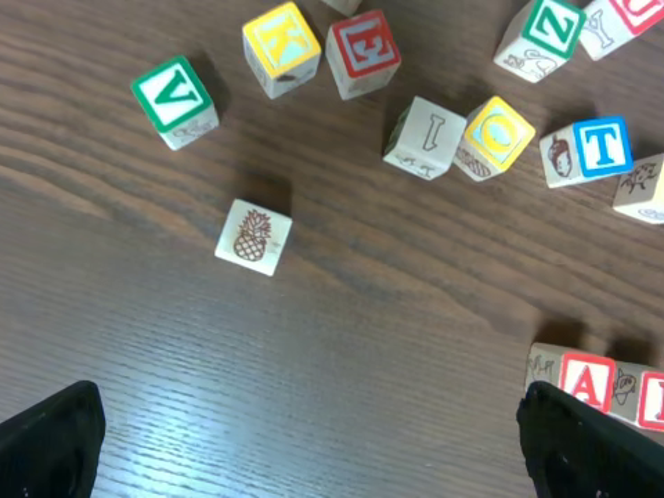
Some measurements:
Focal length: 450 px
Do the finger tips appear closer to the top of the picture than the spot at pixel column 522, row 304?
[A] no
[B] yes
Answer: A
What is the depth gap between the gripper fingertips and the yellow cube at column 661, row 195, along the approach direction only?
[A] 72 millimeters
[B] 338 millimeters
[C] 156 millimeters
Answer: C
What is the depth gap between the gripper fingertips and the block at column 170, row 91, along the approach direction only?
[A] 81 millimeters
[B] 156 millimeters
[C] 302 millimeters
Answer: B
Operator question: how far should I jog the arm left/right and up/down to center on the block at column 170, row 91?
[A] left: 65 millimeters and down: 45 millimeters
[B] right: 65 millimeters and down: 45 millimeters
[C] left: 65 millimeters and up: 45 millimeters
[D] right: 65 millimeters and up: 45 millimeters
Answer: C
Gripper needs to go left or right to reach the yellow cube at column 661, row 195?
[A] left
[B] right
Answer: B
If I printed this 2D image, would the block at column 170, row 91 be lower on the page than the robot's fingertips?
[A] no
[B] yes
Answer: A
